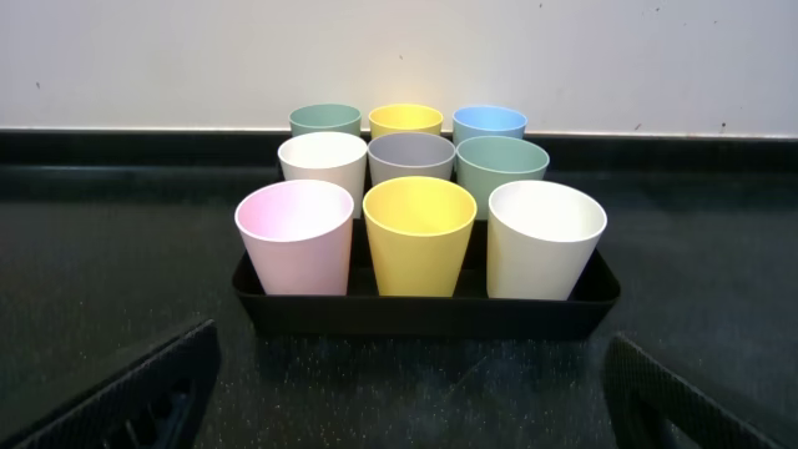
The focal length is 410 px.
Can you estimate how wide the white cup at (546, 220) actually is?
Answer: roughly 6.6 centimetres
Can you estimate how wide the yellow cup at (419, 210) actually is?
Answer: roughly 6.3 centimetres
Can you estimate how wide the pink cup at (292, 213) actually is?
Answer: roughly 6.7 centimetres
